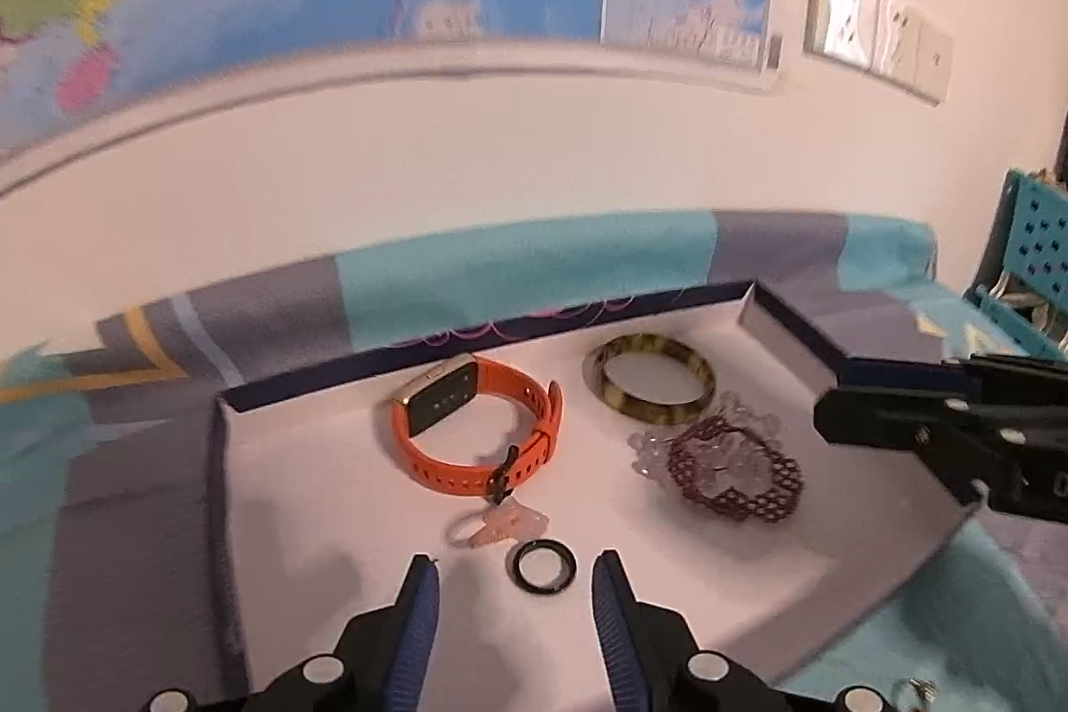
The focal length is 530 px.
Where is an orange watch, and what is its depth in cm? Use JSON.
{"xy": [440, 391], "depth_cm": 22.2}
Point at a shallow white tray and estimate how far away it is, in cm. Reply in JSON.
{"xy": [325, 520], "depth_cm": 19.4}
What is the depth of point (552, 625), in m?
0.169
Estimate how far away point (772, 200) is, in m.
0.358
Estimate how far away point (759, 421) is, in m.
0.229
